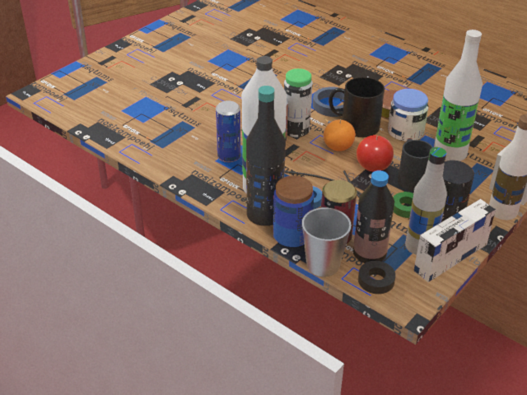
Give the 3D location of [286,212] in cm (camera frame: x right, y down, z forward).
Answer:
(4.3, 2.9, 149.5)

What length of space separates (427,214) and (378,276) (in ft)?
0.49

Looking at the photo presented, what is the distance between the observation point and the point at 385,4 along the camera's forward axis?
2183 millimetres

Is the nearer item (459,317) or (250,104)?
(250,104)

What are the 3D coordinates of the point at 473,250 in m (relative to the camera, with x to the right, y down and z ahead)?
(0.408, 0.104, 1.538)

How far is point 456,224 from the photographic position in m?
1.47

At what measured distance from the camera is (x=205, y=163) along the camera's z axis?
1761mm

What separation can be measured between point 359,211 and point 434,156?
17.0 centimetres

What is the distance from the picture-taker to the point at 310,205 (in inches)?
59.09

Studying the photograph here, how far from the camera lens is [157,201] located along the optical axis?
3021 millimetres

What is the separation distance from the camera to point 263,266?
2758mm

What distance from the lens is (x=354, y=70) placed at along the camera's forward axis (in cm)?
206.9

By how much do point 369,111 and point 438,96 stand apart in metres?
0.28

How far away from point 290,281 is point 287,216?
4.036ft

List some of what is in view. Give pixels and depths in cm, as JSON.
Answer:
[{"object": "box", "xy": [454, 240], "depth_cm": 146.1}]

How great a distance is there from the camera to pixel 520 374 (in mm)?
2413

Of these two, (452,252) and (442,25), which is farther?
(442,25)
